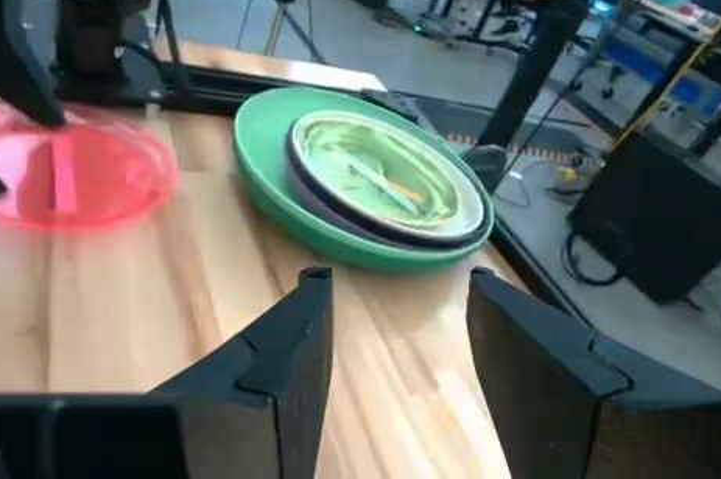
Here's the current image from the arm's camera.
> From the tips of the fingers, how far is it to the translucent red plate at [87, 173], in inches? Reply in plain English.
Distance is 13.9 in.
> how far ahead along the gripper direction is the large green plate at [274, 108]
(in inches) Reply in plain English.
Looks like 15.2 in.
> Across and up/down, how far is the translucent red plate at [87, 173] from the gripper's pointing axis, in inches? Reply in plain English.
Move 8.6 in left and 2.3 in down.
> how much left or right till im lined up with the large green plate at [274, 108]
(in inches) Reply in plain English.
Maybe 3.6 in left.
